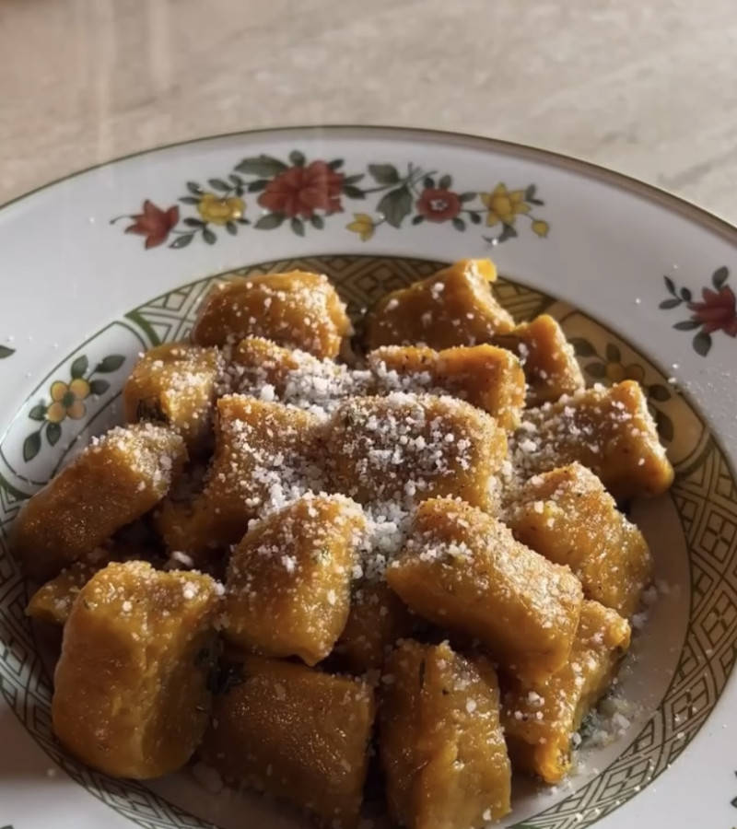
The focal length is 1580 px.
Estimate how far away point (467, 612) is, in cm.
29.8
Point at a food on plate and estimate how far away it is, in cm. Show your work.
Location: (136, 670)
Edges: (114, 775), (158, 570)
Size in the image = sqrt((158 - 114)^2 + (775 - 570)^2) = 210 px
True size: about 3.9 cm
Distance from the camera = focal length * true size / size in the image = 1580 * 3.9 / 210 = 29.3 cm
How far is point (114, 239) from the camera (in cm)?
37.6
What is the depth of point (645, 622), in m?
0.329
